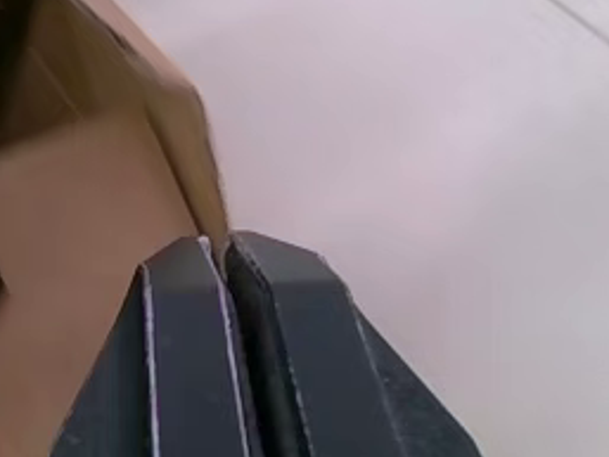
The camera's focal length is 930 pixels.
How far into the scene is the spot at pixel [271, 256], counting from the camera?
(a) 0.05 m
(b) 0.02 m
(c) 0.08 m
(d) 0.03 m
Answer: c
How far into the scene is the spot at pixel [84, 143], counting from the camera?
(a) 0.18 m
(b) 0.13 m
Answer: b
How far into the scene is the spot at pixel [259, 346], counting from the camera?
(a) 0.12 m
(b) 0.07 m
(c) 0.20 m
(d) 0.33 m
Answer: b
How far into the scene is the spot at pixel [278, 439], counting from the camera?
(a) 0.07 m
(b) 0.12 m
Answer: a
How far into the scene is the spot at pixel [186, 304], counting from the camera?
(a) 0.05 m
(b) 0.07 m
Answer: b
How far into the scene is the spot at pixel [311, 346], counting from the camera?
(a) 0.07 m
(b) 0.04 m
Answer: a
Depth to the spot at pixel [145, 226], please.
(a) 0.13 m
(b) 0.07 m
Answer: a
